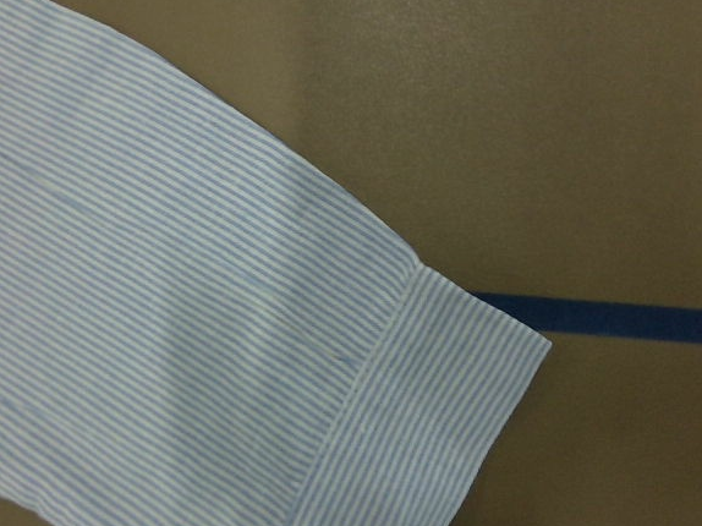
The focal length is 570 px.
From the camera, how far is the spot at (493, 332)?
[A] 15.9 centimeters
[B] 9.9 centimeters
[A] 15.9 centimeters
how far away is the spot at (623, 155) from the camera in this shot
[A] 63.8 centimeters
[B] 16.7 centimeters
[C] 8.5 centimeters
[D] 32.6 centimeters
[B] 16.7 centimeters
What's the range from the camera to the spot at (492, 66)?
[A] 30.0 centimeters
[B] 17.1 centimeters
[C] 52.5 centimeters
[B] 17.1 centimeters
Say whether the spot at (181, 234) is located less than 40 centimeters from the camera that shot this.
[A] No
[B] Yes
[B] Yes
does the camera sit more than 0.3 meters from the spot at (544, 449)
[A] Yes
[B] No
[B] No
